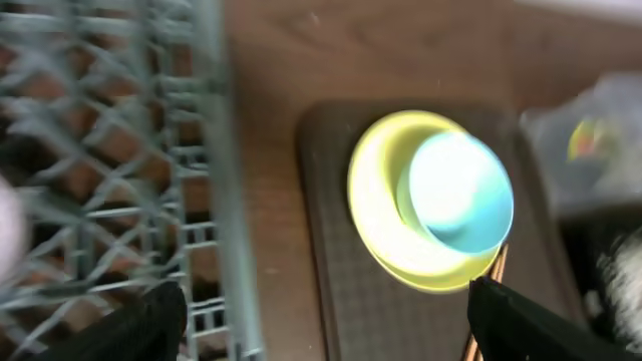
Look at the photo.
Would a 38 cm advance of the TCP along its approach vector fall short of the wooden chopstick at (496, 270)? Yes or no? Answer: no
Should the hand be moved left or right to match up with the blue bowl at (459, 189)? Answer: I'd say right.
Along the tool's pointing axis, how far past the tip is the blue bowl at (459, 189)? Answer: Roughly 0.252 m ahead of the tips.
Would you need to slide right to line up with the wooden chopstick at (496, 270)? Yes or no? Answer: yes
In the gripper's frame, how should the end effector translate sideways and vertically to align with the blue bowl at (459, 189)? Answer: The in-plane displacement from the gripper axis to the blue bowl at (459, 189) amounts to 0.152 m right and 0.095 m down.
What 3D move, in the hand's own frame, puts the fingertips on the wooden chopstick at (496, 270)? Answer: It's 0.190 m right, 0.172 m down and 0.206 m forward.
